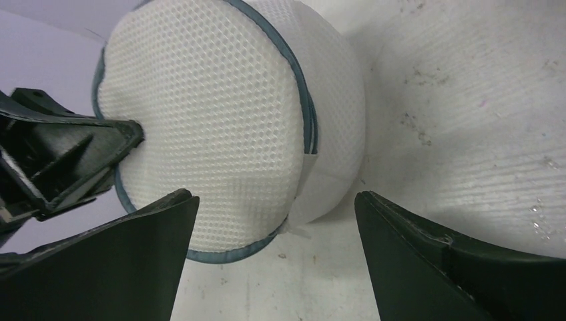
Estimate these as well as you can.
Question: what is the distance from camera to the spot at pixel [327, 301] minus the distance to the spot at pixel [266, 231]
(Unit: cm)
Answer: 5.3 centimeters

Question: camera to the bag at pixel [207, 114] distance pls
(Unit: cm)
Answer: 15.8 centimeters

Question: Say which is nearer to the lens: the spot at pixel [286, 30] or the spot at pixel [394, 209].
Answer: The spot at pixel [394, 209]

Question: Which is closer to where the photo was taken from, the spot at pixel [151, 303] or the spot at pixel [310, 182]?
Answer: The spot at pixel [151, 303]

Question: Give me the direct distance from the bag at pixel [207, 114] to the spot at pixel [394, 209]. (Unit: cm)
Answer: 10.6 centimeters

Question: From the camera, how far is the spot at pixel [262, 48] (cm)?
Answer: 13.7 centimeters

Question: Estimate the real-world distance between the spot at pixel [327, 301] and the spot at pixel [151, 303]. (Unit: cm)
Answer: 15.0 centimeters

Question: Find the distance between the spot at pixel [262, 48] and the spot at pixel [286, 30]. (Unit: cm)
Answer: 1.8 centimeters

